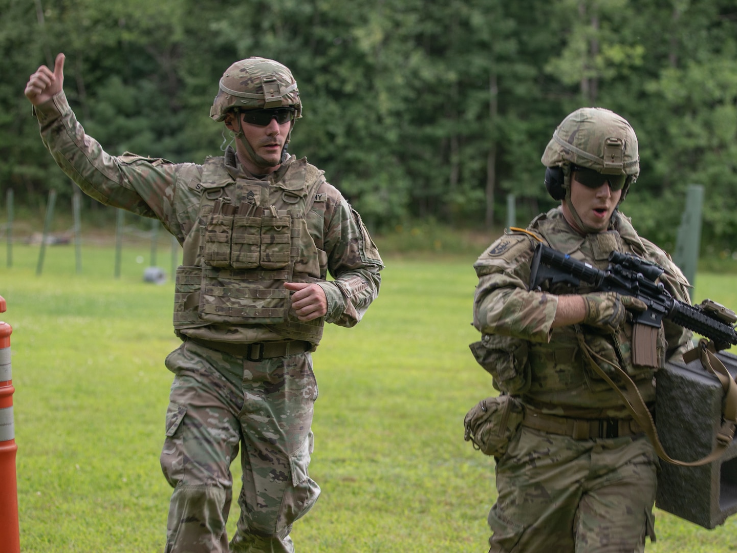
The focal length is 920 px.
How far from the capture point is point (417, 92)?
38.4 metres

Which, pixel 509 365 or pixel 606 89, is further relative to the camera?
pixel 606 89

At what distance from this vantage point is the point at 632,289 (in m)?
3.85

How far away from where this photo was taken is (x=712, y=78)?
34047 millimetres

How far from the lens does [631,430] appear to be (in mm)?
3953

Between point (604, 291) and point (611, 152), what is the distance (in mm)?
598

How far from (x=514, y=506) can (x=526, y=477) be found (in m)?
0.14

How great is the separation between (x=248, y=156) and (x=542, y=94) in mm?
34735

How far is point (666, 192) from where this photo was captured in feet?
113

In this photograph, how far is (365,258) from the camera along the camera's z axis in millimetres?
4609

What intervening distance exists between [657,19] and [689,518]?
3544cm

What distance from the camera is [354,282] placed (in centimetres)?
443

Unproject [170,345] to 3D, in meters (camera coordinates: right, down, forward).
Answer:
(-2.82, 0.99, 13.27)

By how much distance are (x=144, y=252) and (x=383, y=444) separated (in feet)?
80.6

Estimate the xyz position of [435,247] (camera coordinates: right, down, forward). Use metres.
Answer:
(2.50, -1.10, 34.23)

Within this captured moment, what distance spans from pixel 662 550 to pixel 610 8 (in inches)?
1275

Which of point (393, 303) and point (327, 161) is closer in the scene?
point (393, 303)

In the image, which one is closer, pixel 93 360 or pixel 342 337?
pixel 93 360

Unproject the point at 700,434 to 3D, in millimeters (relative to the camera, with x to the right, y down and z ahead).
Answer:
(1353, 646, 3678)

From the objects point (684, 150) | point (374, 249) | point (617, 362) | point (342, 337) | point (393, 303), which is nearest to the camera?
point (617, 362)

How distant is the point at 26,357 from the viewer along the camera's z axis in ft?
38.7

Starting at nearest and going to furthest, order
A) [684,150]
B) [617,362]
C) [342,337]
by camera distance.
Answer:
[617,362], [342,337], [684,150]

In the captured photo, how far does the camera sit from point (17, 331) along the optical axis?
13848 millimetres
